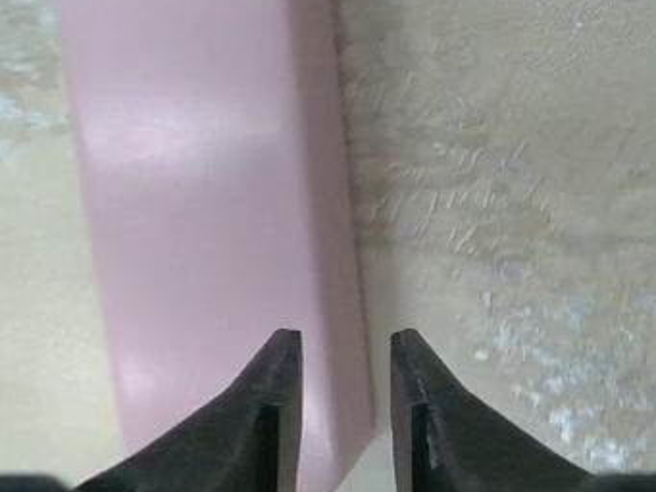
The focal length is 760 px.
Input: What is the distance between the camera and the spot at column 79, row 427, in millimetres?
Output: Around 264 mm
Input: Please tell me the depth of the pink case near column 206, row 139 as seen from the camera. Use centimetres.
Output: Around 19.0 cm
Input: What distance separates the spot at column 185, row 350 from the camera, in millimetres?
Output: Around 205 mm
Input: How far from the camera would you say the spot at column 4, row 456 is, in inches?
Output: Around 11.0 in
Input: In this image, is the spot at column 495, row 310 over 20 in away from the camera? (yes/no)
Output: No
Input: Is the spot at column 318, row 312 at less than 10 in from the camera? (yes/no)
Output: Yes
